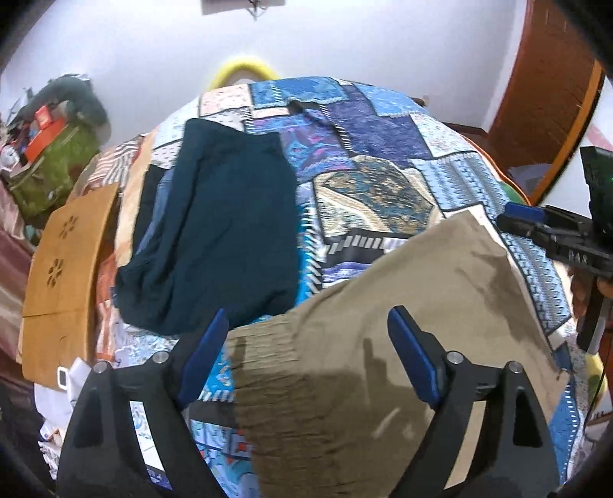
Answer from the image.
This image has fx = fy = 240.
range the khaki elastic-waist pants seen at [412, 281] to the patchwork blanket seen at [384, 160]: 24.5 centimeters
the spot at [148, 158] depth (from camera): 42.1 centimeters
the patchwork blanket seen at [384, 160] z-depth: 37.5 centimeters
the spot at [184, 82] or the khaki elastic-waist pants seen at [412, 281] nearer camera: The khaki elastic-waist pants seen at [412, 281]
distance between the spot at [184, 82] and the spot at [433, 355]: 144.6 centimeters
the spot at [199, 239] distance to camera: 28.2 centimeters
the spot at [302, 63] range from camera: 102.5 centimeters
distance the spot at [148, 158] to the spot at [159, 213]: 26.1 centimeters
